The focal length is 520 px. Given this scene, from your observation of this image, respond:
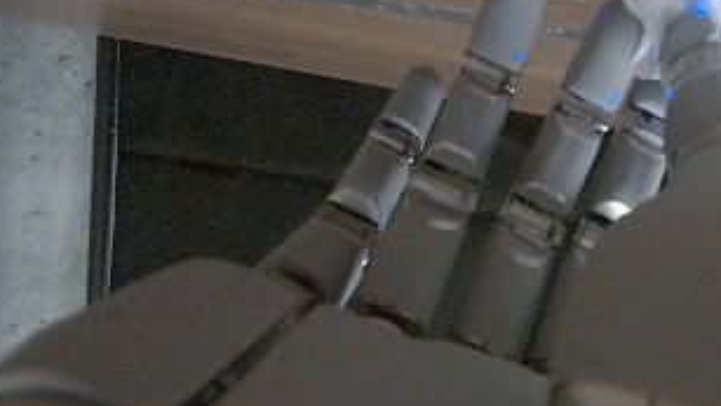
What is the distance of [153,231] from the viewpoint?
0.67 meters

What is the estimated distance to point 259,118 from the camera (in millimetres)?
608

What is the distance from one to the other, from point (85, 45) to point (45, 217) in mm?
186

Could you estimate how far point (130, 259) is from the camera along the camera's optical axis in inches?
26.90

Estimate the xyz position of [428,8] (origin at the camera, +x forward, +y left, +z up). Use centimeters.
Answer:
(23.4, -3.1, 7.9)

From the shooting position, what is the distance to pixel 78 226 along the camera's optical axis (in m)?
0.76

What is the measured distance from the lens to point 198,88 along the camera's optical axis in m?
0.64

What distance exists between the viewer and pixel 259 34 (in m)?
0.41

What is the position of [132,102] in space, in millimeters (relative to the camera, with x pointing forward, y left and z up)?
(676, 233, 101)

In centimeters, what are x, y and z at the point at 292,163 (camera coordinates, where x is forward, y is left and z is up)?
(59.2, 6.3, 3.8)

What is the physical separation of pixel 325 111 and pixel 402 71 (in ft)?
0.60

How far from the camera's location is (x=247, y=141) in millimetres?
615

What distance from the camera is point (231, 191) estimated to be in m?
0.62

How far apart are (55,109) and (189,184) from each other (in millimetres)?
178

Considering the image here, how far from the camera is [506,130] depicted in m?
0.49
